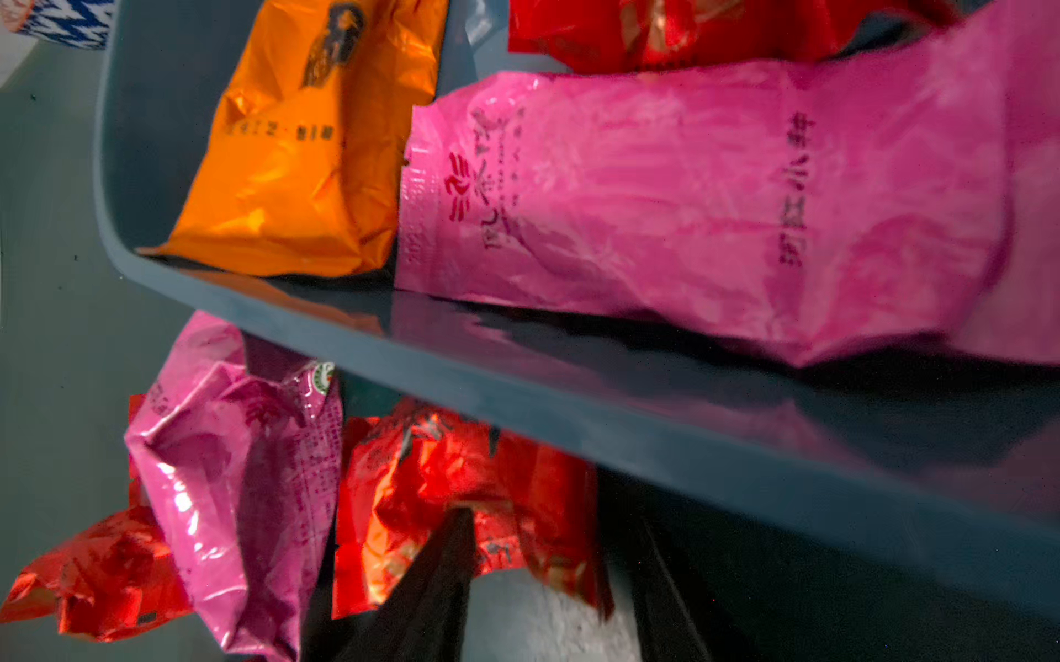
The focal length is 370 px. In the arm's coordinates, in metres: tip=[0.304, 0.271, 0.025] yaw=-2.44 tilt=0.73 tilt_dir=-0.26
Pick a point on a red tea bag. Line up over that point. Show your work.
Red tea bag: at (459, 486)
Where the gripper would land: (534, 538)
Error right in the picture: about -0.012 m
Error up in the picture: about 0.013 m
Picture right, in the arm's axes = (cos(yaw), sin(yaw)) = (cos(-2.44), sin(-2.44)) = (-0.764, -0.645)
Picture up, in the arm's axes = (-sin(yaw), cos(yaw)) = (0.645, -0.764)
Move = error right * picture right + error up * picture up = -0.012 * (-0.764, -0.645) + 0.013 * (0.645, -0.764) = (0.018, -0.002) m
Goal = tip + move = (0.304, 0.271) + (0.018, -0.002) = (0.322, 0.269) m
Distance to move = sqrt(0.018^2 + (-0.002)^2) = 0.018 m
Lined up before moving (within 0.02 m)? 0.018 < 0.02, so yes
